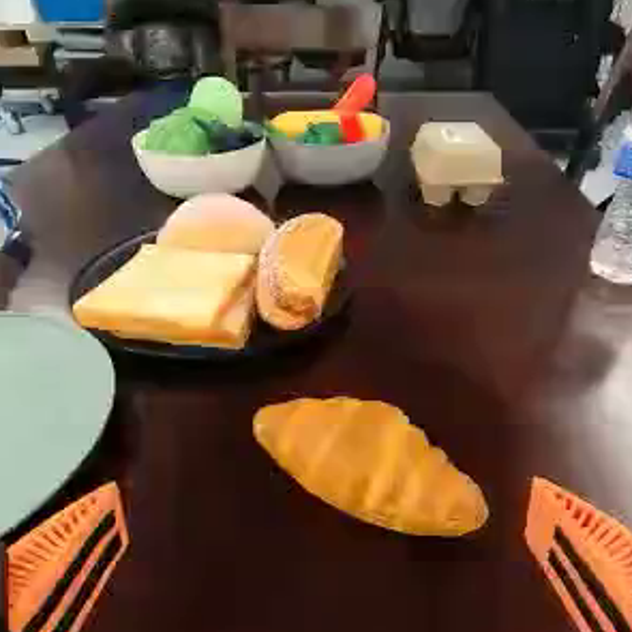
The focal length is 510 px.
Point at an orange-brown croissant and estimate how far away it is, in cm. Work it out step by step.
Location: (369, 465)
Edges: (270, 405), (485, 524)
Apparent span = sqrt((485 - 270)^2 + (524 - 405)^2) = 246 px
Physical span: about 13.8 cm
Distance = focal length * physical span / apparent span = 510 * 13.8 / 246 = 28.6 cm
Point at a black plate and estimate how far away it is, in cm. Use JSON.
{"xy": [200, 345], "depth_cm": 38.4}
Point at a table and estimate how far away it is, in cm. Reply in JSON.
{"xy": [519, 356], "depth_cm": 39.5}
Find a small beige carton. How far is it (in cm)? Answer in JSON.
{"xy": [457, 163], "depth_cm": 59.1}
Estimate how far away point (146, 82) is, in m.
2.571
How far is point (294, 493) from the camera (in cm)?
29.8
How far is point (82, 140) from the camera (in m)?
0.839
